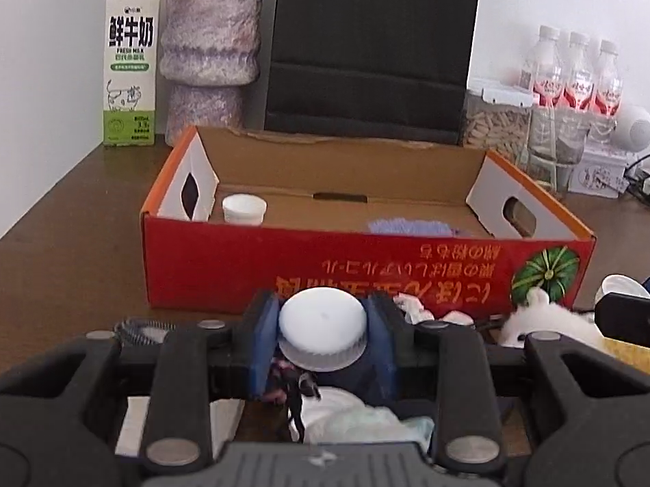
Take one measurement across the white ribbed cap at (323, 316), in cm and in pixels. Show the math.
Physical size ≈ 2.4 cm
Opposite edges: (323, 286), (323, 372)
Size in pixels = 372 − 286 = 86 px
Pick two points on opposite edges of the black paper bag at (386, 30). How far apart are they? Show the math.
Physical size ≈ 24.5 cm
Opposite edges: (273, 19), (472, 40)
Size in pixels = √((472 − 273)² + (40 − 19)²) = 200 px
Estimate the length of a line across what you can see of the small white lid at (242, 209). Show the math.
Physical size ≈ 3.9 cm
Opposite edges: (222, 209), (266, 209)
Size in pixels = 266 − 222 = 44 px
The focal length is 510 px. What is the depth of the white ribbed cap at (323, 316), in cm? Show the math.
Distance from the camera = focal length × physical size ÷ size in pixels = 510 × 2.4 ÷ 86 = 14.2 cm
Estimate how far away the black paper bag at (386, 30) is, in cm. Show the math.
Distance from the camera = focal length × physical size ÷ size in pixels = 510 × 24.5 ÷ 200 = 62.5 cm
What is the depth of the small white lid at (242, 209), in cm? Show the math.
Distance from the camera = focal length × physical size ÷ size in pixels = 510 × 3.9 ÷ 44 = 45.2 cm
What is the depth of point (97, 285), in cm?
33.8
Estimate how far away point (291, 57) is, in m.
0.605
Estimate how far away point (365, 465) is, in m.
0.057
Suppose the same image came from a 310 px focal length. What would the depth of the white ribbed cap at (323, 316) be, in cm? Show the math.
Distance from the camera = focal length × physical size ÷ size in pixels = 310 × 2.4 ÷ 86 = 8.7 cm
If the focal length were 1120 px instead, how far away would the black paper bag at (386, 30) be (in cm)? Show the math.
Distance from the camera = focal length × physical size ÷ size in pixels = 1120 × 24.5 ÷ 200 = 137.2 cm
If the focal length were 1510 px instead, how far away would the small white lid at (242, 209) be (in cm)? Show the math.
Distance from the camera = focal length × physical size ÷ size in pixels = 1510 × 3.9 ÷ 44 = 133.8 cm
